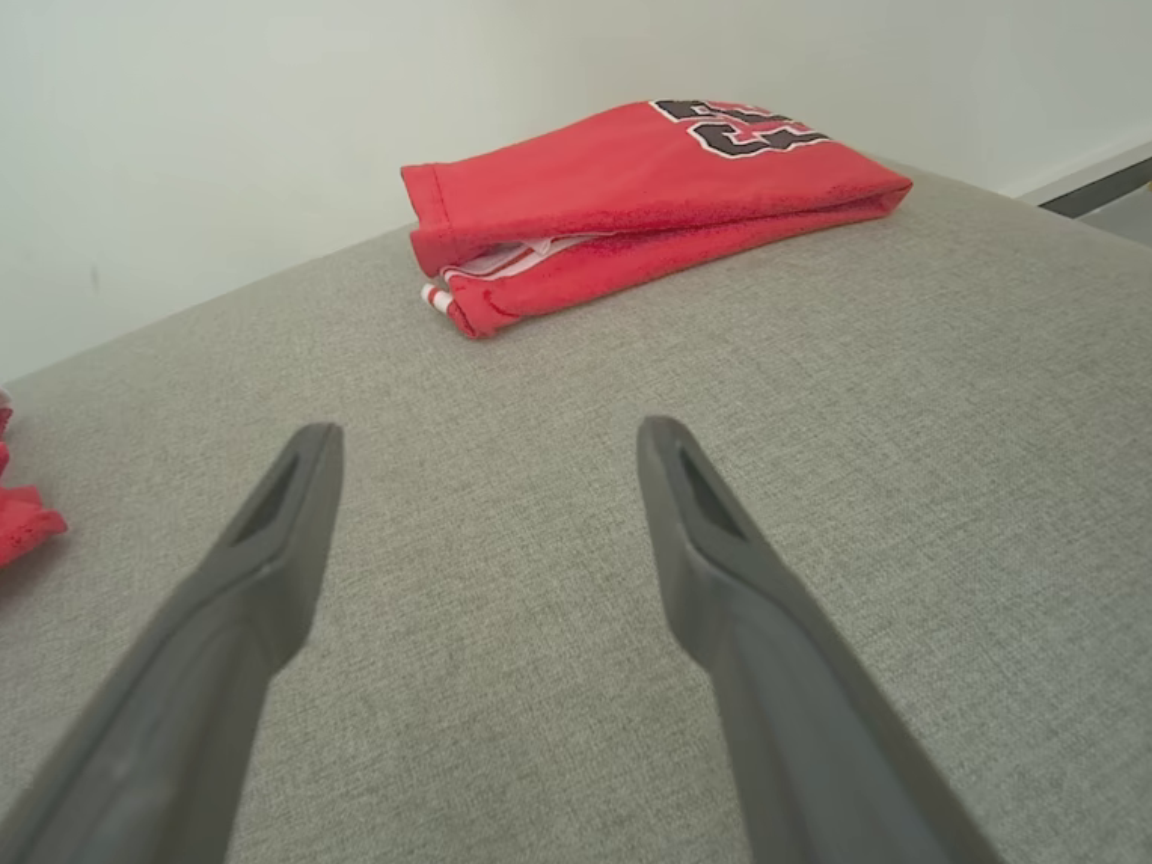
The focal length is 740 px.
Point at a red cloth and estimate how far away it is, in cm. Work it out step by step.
Location: (673, 183)
Edges: (418, 259), (836, 141)
Span in the image = √((836 − 418)² + (259 − 141)²) = 434 px
Actual span ≈ 20.0 cm
Distance from the camera = focal length × actual span ÷ span in the image = 740 × 20.0 ÷ 434 = 34.1 cm
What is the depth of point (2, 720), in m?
0.208
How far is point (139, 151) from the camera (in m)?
0.550
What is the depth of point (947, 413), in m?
0.216
